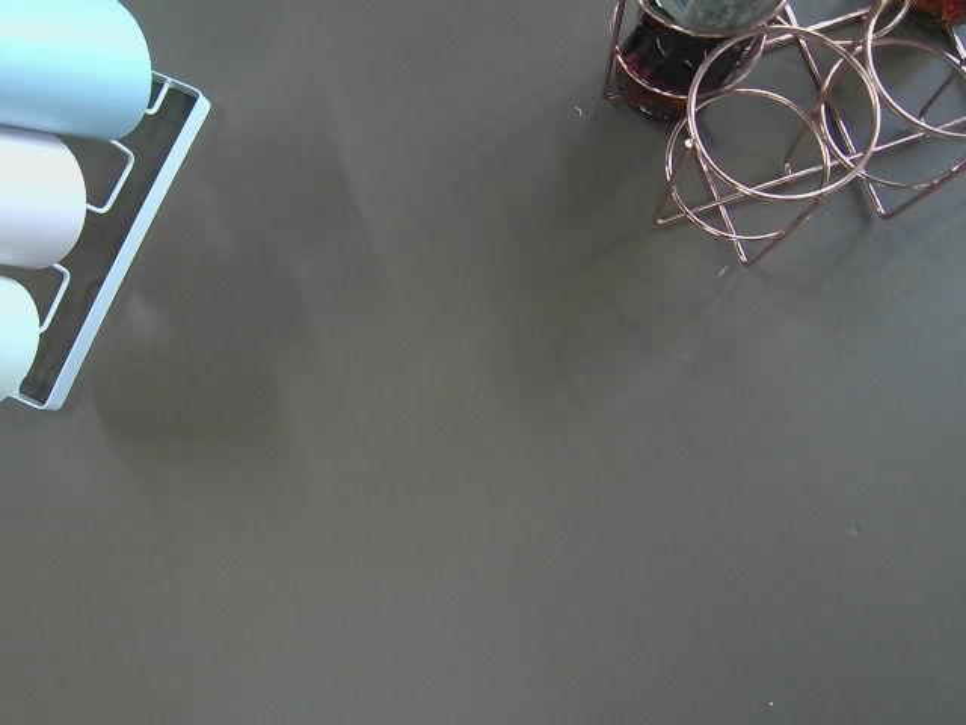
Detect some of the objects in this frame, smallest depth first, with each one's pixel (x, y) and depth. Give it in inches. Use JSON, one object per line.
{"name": "copper wire rack", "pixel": [873, 101], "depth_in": 12.7}
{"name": "white cylinder", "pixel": [68, 67], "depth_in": 13.9}
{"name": "white cylinder", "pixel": [43, 189], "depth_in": 14.4}
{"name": "white cylinder", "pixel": [18, 314], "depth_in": 14.7}
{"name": "glass spice jar", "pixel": [657, 65], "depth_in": 15.7}
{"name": "white metal rack", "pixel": [82, 334], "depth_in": 18.0}

